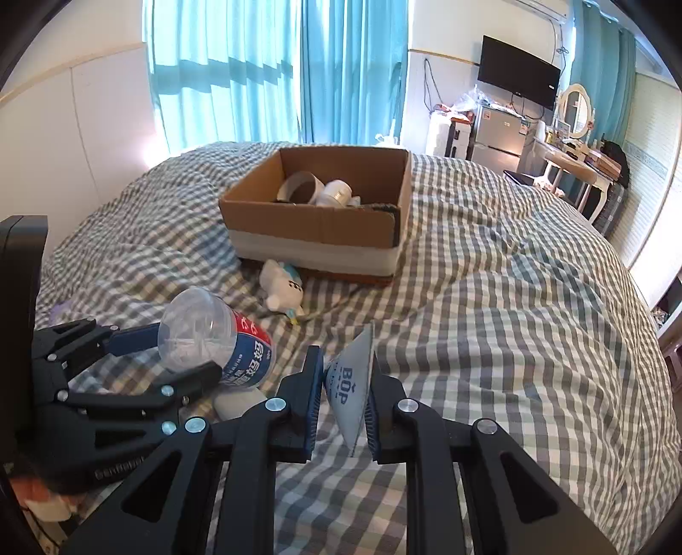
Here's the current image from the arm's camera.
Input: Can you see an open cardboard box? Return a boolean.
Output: true
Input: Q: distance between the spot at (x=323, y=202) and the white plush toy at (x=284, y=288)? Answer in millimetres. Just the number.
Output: 147
